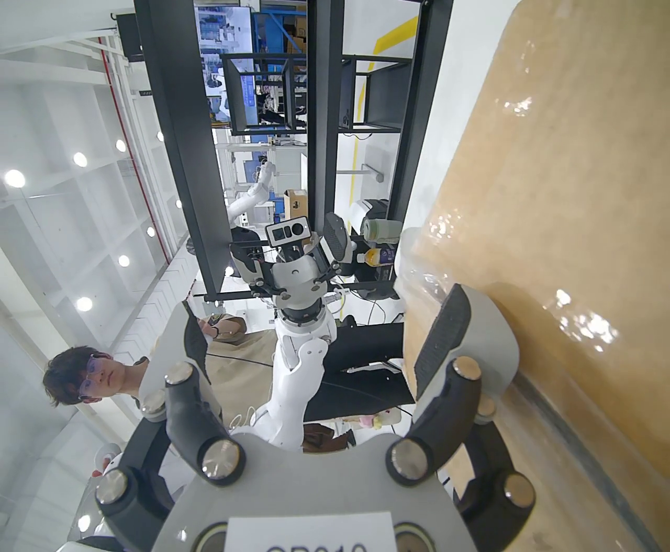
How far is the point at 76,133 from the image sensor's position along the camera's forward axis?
326.4cm

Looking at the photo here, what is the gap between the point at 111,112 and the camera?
3.855 m

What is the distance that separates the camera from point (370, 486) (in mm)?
52

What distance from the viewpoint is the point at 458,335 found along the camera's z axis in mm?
76

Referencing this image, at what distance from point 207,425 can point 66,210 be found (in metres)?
4.841

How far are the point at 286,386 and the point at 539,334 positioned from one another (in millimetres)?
442

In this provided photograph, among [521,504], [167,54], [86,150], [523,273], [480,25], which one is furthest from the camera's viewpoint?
[86,150]

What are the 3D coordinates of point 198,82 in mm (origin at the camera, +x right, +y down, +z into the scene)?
(-333, -479, 598)

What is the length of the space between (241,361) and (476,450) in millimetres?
835

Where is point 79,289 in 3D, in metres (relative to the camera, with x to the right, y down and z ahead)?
(-3.538, 0.212, 3.370)

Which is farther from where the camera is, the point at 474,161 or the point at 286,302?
the point at 286,302

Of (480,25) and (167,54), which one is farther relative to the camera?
(167,54)

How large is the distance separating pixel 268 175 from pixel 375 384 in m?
1.130

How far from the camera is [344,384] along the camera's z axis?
0.836 meters

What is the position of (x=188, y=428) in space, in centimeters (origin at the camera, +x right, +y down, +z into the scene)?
(-3.5, 3.8, 6.1)

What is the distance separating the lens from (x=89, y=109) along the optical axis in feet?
11.374

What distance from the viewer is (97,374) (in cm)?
81.3

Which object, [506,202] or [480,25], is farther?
[480,25]

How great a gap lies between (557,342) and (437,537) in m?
0.060

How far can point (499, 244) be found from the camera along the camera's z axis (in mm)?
88

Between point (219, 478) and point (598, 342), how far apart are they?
95 mm

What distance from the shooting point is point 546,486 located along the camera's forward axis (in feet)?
0.241

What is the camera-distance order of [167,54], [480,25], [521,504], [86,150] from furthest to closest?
1. [86,150]
2. [167,54]
3. [480,25]
4. [521,504]
